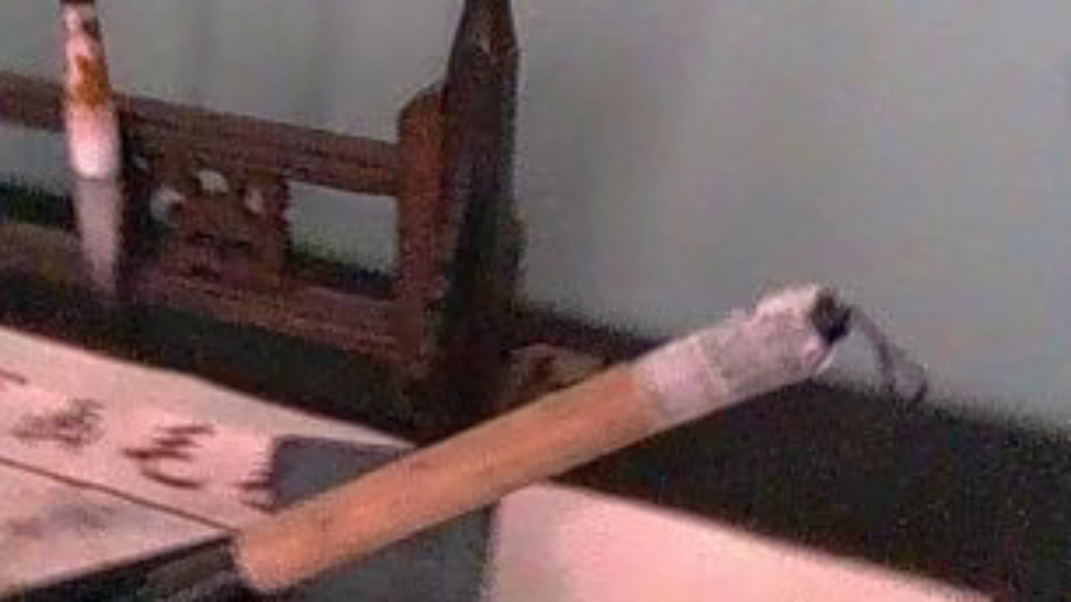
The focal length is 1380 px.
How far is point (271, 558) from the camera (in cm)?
24.9
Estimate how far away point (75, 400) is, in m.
0.41
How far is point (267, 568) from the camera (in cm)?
25.0
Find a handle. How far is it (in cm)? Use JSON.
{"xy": [785, 337], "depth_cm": 22.8}
